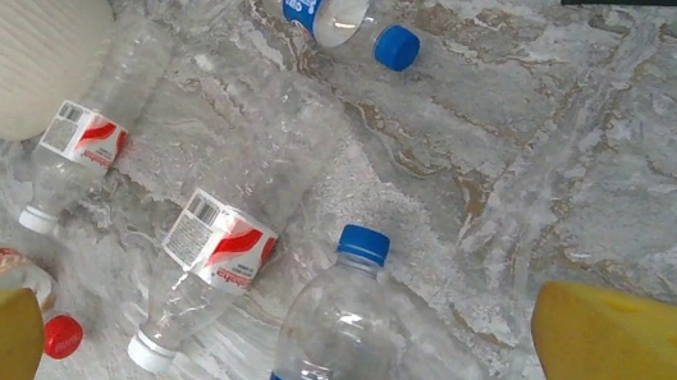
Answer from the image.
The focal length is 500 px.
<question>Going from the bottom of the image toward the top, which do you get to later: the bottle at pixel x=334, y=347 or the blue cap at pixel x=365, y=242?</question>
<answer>the blue cap</answer>
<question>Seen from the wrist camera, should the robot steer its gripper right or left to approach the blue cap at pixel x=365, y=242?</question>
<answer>right</answer>
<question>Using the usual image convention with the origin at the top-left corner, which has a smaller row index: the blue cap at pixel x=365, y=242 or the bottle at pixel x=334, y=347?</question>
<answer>the blue cap</answer>
